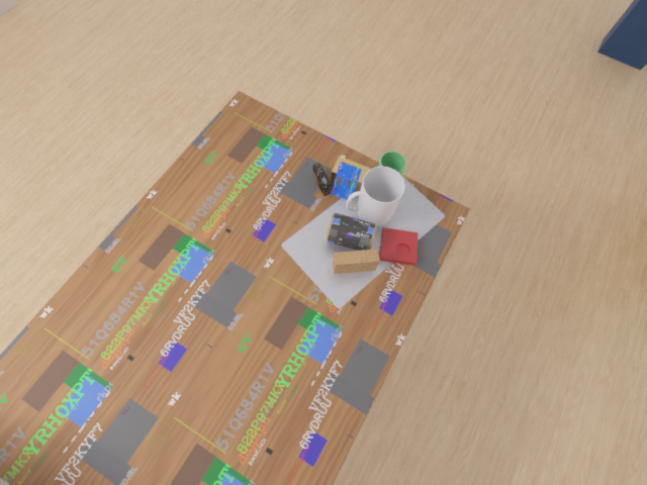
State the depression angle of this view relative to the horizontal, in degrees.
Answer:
67
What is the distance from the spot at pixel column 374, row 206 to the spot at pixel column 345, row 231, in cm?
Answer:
9.0
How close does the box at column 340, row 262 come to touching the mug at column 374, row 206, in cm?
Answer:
8.7
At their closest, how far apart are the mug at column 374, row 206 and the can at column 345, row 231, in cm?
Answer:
1.2
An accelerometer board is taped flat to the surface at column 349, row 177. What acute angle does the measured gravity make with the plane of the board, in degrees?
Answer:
29
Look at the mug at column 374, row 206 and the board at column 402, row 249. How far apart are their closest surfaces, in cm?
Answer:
1.1
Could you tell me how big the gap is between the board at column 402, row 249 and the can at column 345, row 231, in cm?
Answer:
2.1
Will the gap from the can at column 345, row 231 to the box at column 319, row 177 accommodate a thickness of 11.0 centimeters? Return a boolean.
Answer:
false
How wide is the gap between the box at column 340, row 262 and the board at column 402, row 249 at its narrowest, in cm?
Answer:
1.4
